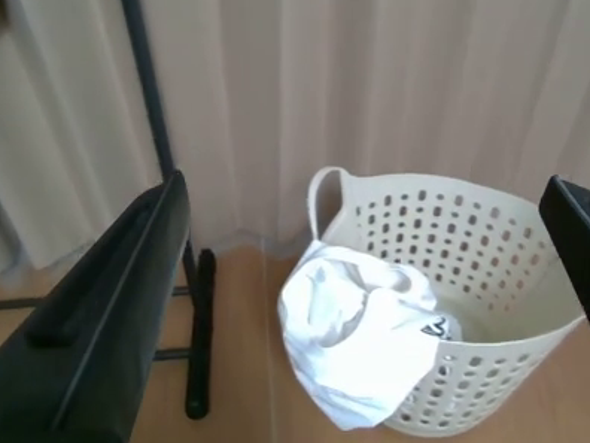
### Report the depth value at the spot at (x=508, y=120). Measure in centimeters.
103.9 centimeters

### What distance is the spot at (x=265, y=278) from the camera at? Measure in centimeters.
116.7 centimeters

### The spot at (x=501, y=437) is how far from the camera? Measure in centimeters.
85.0 centimeters

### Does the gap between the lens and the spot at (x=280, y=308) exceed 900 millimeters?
No

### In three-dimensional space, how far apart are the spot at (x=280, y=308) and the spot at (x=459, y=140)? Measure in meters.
0.632 meters

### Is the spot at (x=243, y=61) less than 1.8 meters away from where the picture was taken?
Yes

